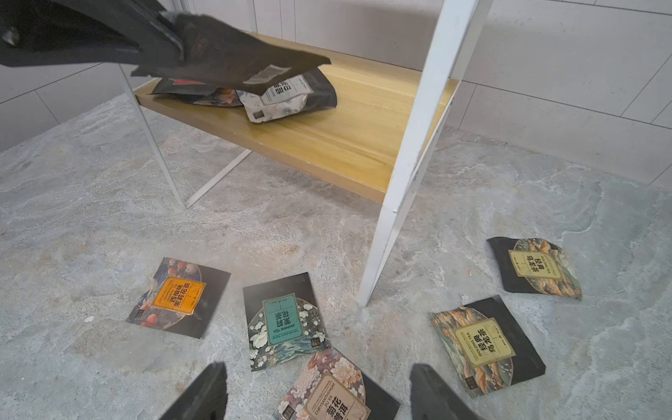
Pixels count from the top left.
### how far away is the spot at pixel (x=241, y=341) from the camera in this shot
283 millimeters

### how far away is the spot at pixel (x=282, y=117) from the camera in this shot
253 millimeters

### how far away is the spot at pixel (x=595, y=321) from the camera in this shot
321 millimeters

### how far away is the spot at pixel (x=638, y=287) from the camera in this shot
352 millimeters

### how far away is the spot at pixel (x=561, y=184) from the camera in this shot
468 millimeters

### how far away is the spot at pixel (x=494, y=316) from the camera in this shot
314 millimeters

